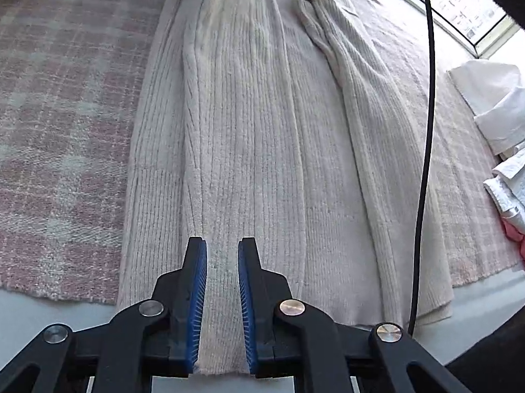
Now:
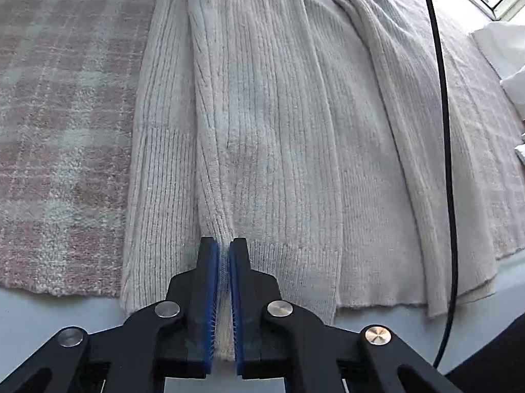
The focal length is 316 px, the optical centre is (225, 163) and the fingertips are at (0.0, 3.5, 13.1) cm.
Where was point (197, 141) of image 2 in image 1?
[183, 180]
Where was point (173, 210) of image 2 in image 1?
[160, 242]
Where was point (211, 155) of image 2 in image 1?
[196, 193]
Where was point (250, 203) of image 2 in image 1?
[224, 239]
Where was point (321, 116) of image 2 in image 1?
[292, 162]
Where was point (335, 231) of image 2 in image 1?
[298, 265]
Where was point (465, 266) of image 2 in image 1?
[423, 292]
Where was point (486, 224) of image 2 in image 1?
[444, 255]
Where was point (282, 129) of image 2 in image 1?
[256, 174]
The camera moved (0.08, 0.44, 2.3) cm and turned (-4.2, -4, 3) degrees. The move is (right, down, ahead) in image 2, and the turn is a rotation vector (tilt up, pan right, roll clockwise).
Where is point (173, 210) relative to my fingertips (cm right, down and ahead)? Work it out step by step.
Match in image 1: (160, 242)
Lens distortion: too large to triangulate
Depth ≈ 13.4 cm
Right of the camera = (x - centre x) × depth / focal length = (173 - 225) × 13.4 / 316 = -2.2 cm
Down from the camera = (y - centre y) × depth / focal length = (210 - 163) × 13.4 / 316 = 2.0 cm
Offset = (right, down, depth) - fingertips = (-2.2, 2.0, 13.4) - (0.0, 3.5, 13.1) = (-2.2, -1.5, 0.3) cm
If I closed now, would that point be between the fingertips? maybe
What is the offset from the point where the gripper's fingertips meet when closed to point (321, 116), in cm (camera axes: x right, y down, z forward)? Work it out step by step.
Match in image 1: (292, 162)
Lens distortion: too large to triangulate
Depth ≈ 17.6 cm
Right of the camera ≈ 5.6 cm
Down from the camera ≈ -2.8 cm
Offset = (right, down, depth) - fingertips = (5.6, -2.8, 17.6) - (0.0, 3.5, 13.1) = (5.6, -6.3, 4.5) cm
If I closed now, would that point be between the fingertips? no
